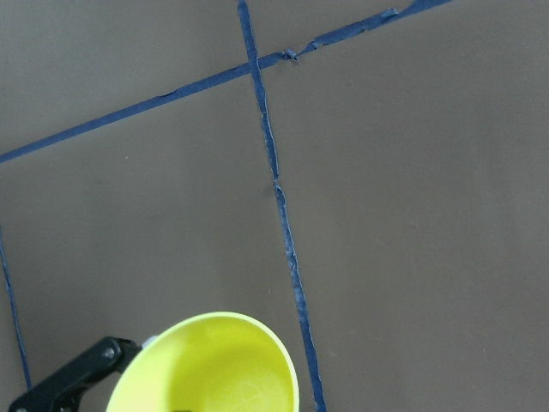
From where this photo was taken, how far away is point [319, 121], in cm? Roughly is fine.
Approx. 34 cm.
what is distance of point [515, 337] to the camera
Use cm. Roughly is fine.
Approx. 29 cm.
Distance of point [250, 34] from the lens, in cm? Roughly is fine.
Approx. 36 cm.
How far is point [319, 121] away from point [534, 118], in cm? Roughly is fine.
Approx. 16 cm.
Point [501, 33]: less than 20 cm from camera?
No.
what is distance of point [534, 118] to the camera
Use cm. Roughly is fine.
Approx. 28 cm.
